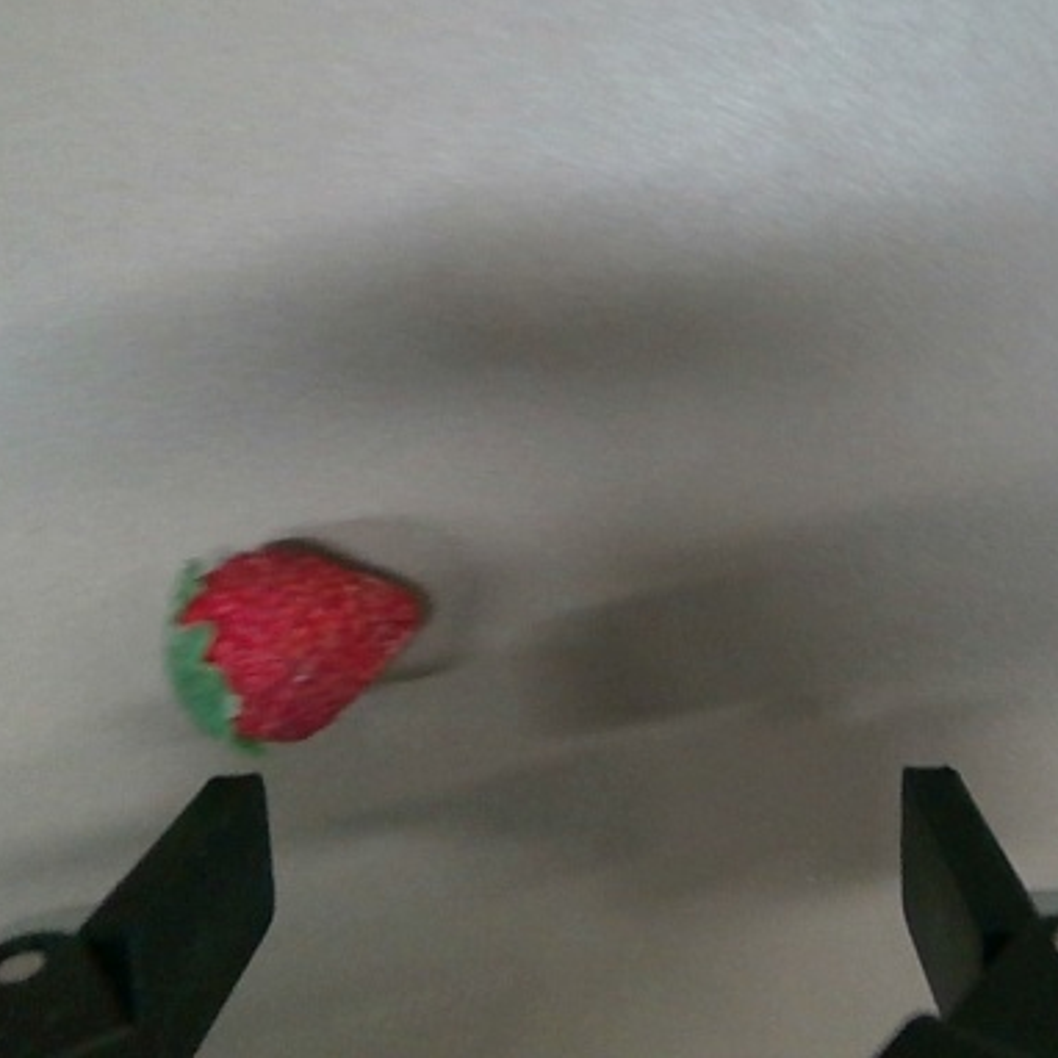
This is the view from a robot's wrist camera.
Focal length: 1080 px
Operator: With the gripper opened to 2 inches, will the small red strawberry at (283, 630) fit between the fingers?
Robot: yes
